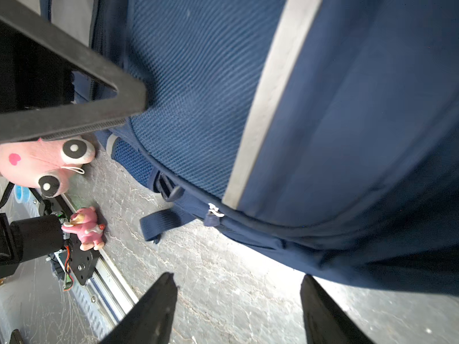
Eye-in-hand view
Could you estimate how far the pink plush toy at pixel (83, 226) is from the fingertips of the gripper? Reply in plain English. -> Distance is 30.0 cm.
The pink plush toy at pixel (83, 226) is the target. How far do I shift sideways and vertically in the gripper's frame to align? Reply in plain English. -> You'd move 22.6 cm left and 11.0 cm down.
